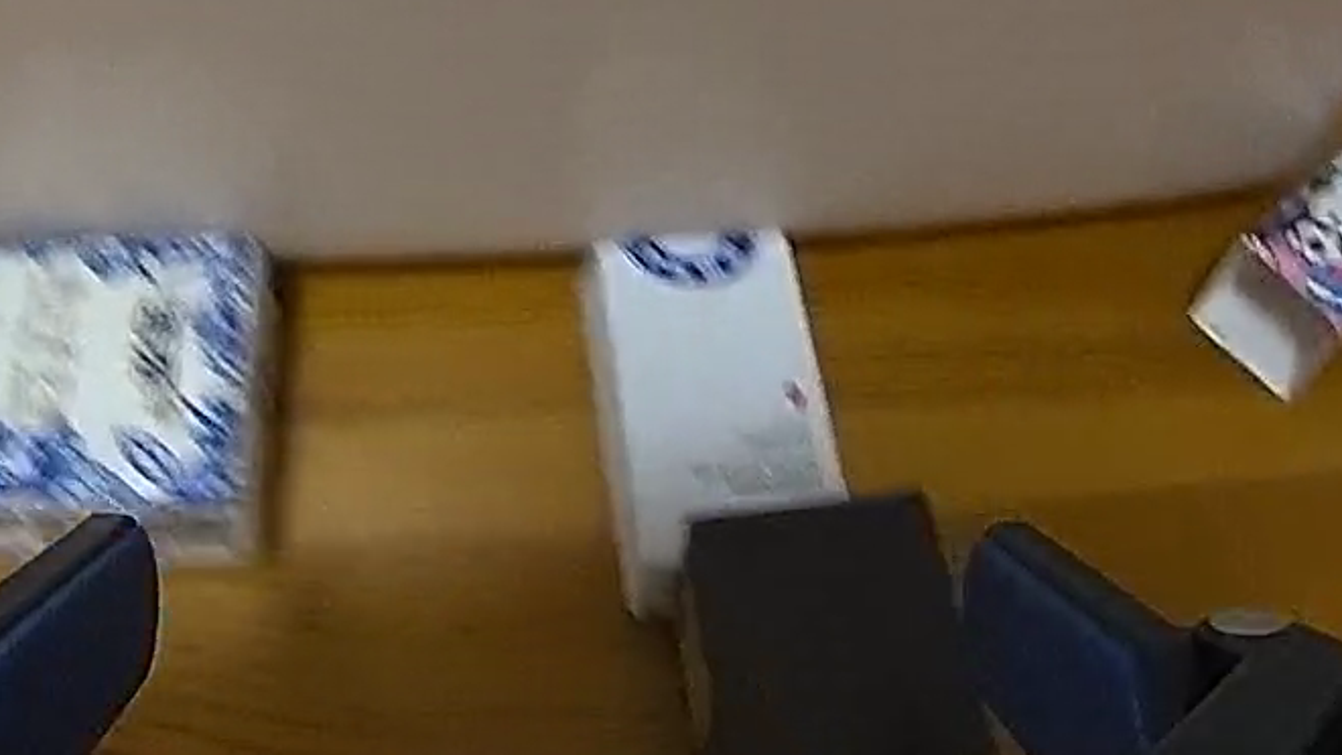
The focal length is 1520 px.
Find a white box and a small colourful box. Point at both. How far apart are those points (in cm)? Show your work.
White box: at (717, 398), depth ≈ 22.0 cm
Small colourful box: at (1336, 256), depth ≈ 22.9 cm
Gap across the image ≈ 10.7 cm
Depth gap = 22.9 - 22.0 = 0.9 cm
Total distance = √(gap across the image² + depth gap²) = √(10.7² + 0.9²) = 10.7 cm
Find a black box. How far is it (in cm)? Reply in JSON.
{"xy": [829, 713], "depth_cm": 16.9}
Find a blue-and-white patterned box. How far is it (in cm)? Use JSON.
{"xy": [57, 388], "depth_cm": 20.9}
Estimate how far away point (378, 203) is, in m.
0.231
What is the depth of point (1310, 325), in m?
0.226
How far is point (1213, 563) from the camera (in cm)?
21.6
